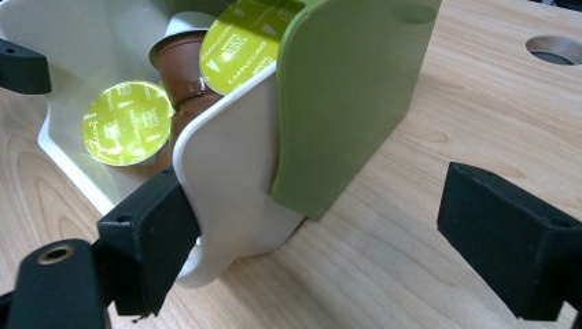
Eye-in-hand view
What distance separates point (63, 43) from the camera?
It's roughly 15.5 centimeters from the lens.

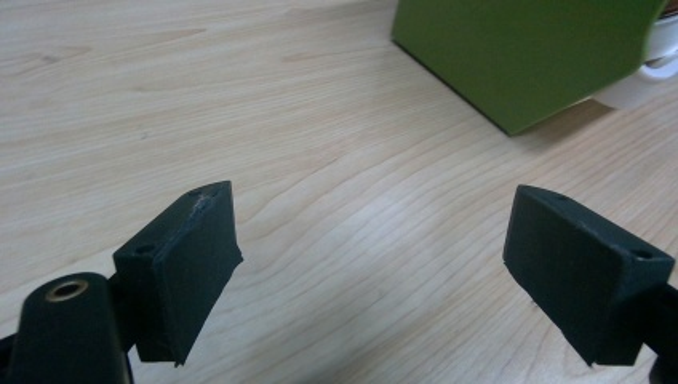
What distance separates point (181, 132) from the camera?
It's roughly 18.2 centimeters from the lens.

